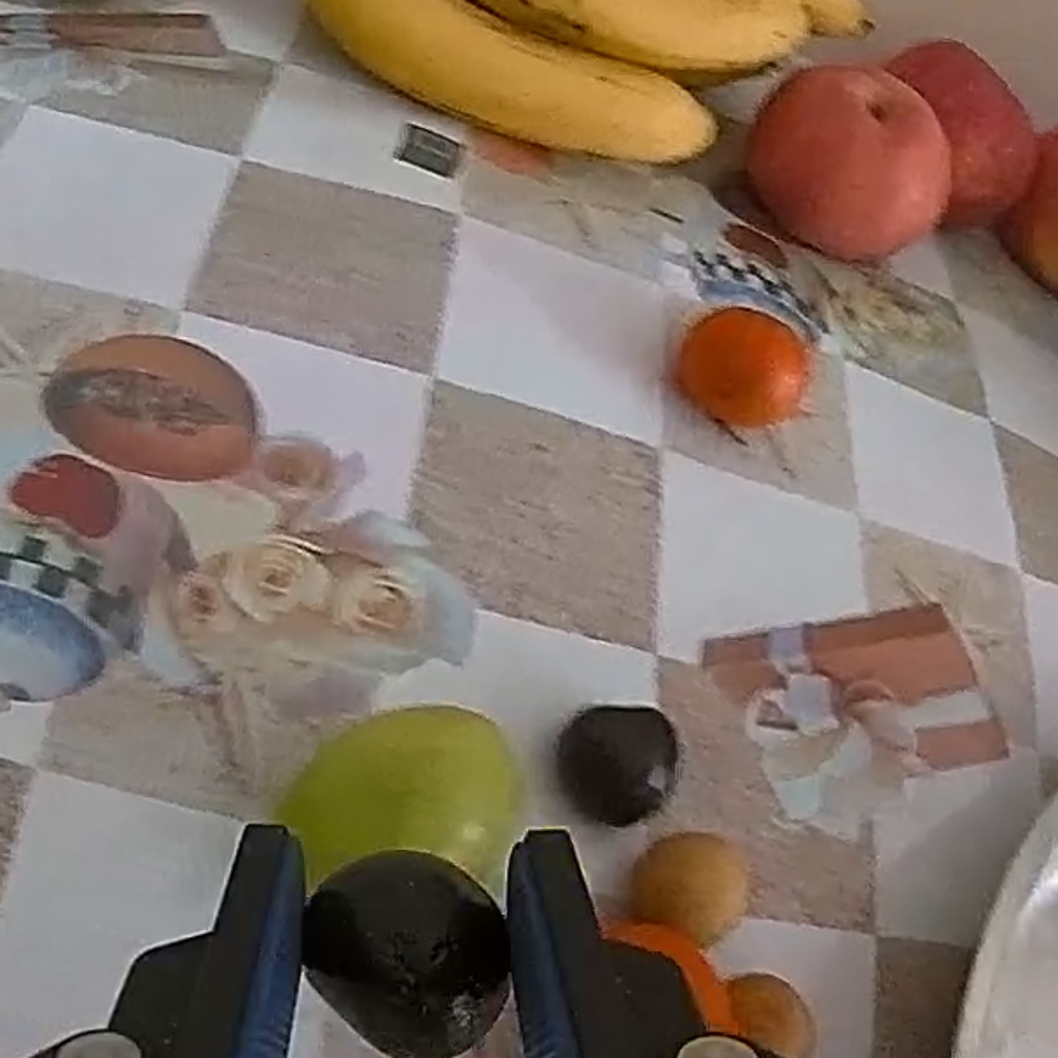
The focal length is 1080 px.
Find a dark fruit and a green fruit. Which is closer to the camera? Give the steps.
Dark fruit: pixel (408, 941), depth ≈ 11.5 cm
Green fruit: pixel (408, 775), depth ≈ 19.2 cm
Depths: 11.5 < 19.2
Answer: dark fruit
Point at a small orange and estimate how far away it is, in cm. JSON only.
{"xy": [738, 364], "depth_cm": 27.6}
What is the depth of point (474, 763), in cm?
19.7
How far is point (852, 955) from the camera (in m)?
0.234
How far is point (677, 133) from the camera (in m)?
0.328
